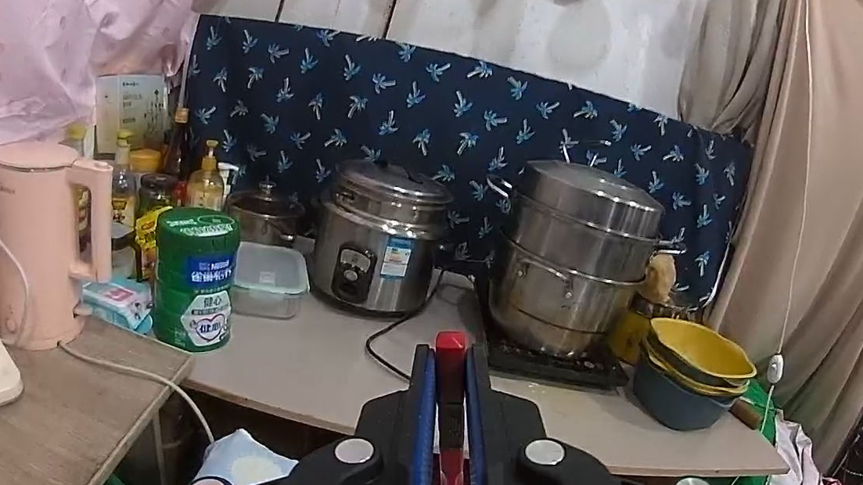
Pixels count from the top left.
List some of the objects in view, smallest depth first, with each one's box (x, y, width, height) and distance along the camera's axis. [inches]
green milk powder can: [153, 207, 86, 145], 22.5 in
clear plastic container: [230, 242, 79, 77], 30.3 in
stainless steel steamer pot: [489, 160, 174, 197], 30.4 in
silver rice cooker: [309, 160, 143, 156], 32.8 in
yellow plastic basin: [651, 318, 106, 65], 34.1 in
yellow soap bottle: [186, 139, 39, 71], 35.5 in

